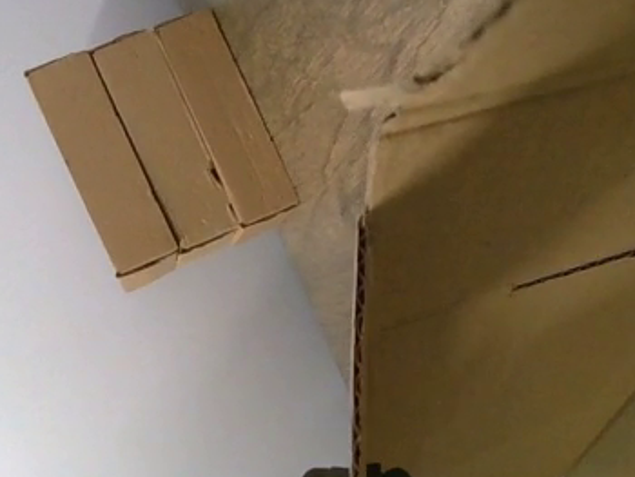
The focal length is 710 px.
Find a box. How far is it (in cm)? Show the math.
Pixel: (153, 116)
Opposite edges: (119, 41), (212, 247)
Size in pixels = sqrt((212 - 119)^2 + (247 - 41)^2) = 226 px
Physical size: about 18.4 cm
Distance = focal length * physical size / size in pixels = 710 * 18.4 / 226 = 57.8 cm
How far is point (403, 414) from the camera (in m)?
0.160
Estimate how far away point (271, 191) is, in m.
0.581
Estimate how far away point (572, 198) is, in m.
0.122
